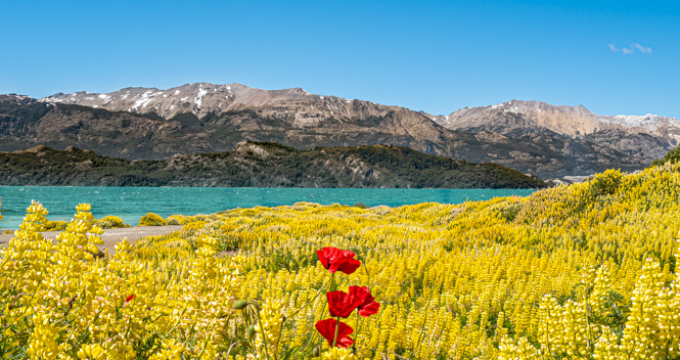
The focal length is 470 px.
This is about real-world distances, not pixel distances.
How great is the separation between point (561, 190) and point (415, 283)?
6948 mm

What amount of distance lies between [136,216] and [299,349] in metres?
43.5

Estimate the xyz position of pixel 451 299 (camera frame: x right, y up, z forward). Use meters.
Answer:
(1.27, -1.42, 5.72)

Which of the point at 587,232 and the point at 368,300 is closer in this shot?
the point at 368,300

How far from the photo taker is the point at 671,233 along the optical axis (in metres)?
7.99

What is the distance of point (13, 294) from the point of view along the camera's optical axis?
96.3 inches

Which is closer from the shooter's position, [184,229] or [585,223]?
[585,223]

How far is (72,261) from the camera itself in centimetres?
205

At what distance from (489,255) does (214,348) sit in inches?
272

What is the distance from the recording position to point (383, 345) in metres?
4.27

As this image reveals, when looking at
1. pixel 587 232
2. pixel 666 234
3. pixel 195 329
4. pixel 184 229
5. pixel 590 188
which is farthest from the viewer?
pixel 184 229

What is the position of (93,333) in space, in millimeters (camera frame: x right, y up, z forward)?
(-1130, -707, 1977)

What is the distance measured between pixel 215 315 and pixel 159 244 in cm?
1044

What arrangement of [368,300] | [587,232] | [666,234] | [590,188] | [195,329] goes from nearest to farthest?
[195,329] → [368,300] → [666,234] → [587,232] → [590,188]

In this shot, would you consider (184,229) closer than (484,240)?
No

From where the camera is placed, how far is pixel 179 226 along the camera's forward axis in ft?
65.8

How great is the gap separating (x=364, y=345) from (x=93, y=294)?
7.39ft

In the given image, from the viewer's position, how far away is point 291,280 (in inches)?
252

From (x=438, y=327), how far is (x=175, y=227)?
56.0ft

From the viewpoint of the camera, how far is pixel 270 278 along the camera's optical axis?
268 inches

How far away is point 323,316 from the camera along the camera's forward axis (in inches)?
168

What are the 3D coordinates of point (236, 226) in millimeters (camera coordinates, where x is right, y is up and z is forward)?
(-3175, -1431, 13984)

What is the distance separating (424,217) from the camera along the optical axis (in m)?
16.2
